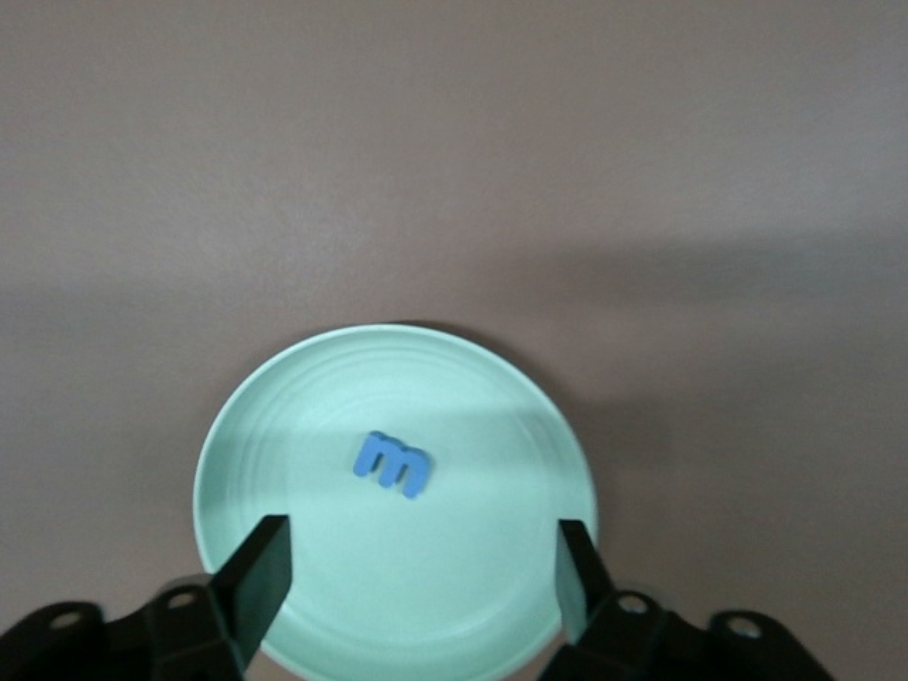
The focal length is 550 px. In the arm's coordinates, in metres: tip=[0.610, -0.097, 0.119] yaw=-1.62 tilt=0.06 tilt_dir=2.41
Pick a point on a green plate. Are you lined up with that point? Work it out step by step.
Green plate: pixel (427, 588)
Spot straight below the gripper: (447, 434)
Gap right in the image ≈ -0.013 m
Gap up in the image ≈ -0.088 m
Image right, in the arm's axes = (cos(yaw), sin(yaw)) = (cos(-1.62), sin(-1.62)) = (-0.049, -0.999)
Image up, in the arm's axes = (-sin(yaw), cos(yaw)) = (0.999, -0.049)
Move = gap right * image right + gap up * image up = -0.013 * (-0.049, -0.999) + (-0.088) * (0.999, -0.049) = (-0.087, 0.017) m
Goal = tip + move = (0.610, -0.097) + (-0.087, 0.017) = (0.523, -0.080) m
Distance to move = sqrt((-0.087)^2 + 0.017^2) = 0.089 m
Lined up (within 0.02 m)? 0.089 >= 0.02, so no
